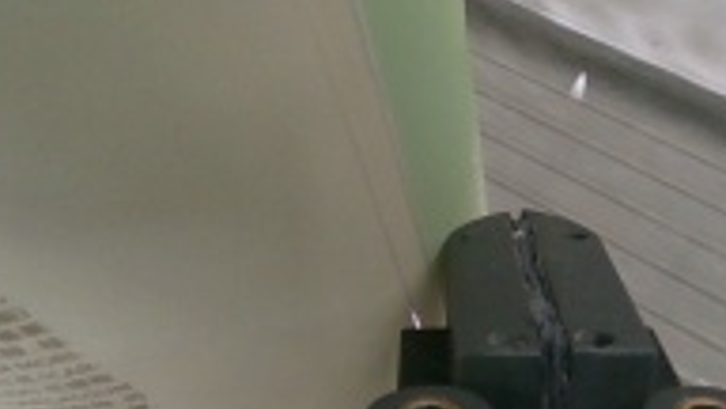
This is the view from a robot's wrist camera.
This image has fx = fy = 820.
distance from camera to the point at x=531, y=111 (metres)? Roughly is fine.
0.20
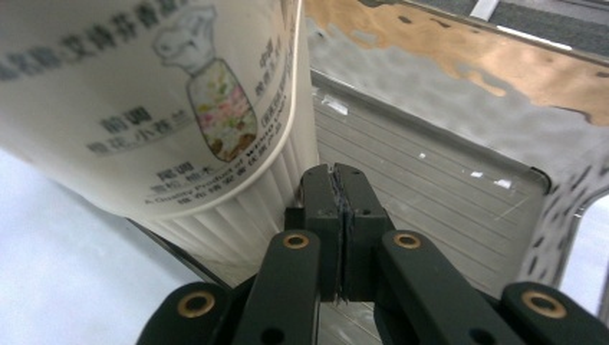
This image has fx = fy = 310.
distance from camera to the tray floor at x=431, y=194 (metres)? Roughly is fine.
0.18
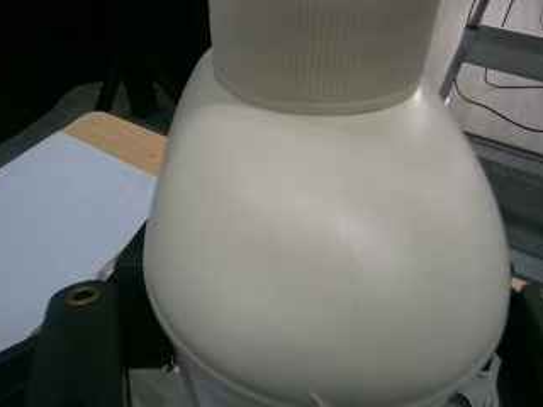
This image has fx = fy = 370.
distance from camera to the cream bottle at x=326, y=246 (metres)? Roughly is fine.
0.06
